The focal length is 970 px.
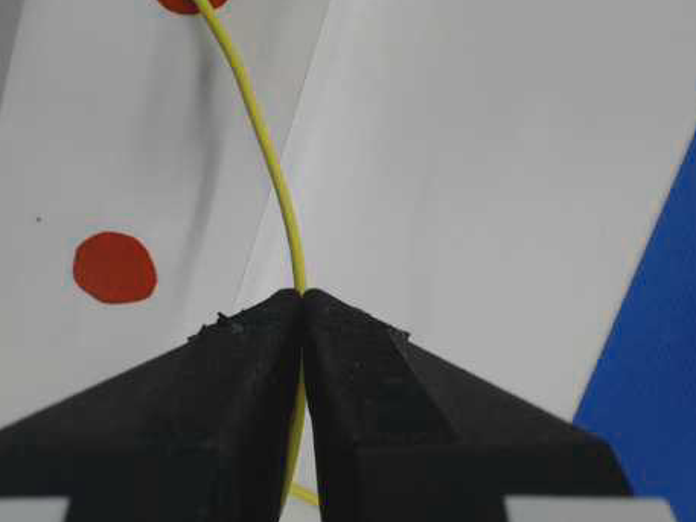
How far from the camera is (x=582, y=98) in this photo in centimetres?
21.2

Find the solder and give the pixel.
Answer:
(261, 120)

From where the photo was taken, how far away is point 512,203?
0.217m

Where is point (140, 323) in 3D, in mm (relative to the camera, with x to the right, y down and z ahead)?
(-43, 13, 198)

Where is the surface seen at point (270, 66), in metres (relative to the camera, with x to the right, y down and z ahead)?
(-0.015, -0.037, 0.184)

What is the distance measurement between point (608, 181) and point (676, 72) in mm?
27

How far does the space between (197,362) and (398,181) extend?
114mm

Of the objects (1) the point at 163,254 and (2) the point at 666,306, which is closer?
(1) the point at 163,254

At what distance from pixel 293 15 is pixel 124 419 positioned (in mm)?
116

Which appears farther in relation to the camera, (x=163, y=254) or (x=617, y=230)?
(x=617, y=230)

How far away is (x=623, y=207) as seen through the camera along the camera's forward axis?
219mm

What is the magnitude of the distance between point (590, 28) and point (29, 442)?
166 millimetres

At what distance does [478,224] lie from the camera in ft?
0.712

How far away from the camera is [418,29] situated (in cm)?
20.4

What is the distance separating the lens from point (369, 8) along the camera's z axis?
20.2cm

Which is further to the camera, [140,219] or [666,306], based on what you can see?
[666,306]

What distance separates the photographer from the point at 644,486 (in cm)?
25.4

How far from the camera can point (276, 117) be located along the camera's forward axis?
0.618 ft
